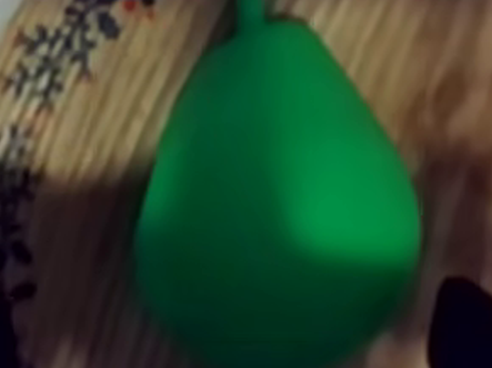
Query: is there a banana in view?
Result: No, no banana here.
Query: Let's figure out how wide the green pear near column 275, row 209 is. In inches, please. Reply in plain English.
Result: 2.3 inches
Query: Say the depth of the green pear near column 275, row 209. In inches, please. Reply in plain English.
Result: It's roughly 4.7 inches from the lens.
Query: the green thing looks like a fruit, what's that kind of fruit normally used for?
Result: That kind of fruit is normally eaten.
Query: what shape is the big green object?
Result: It's pear-shaped, with a narrow top and a wide rounded bottom.
